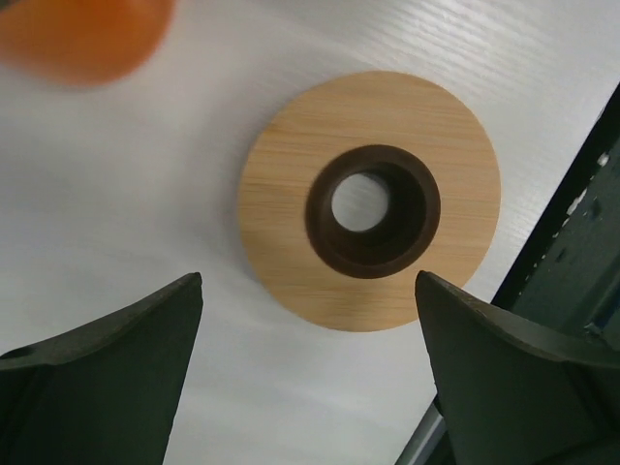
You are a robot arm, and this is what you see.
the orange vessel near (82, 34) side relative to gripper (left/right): Left.
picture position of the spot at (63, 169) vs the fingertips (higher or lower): Higher.
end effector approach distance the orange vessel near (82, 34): 80 mm.
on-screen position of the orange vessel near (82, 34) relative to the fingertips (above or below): Above.
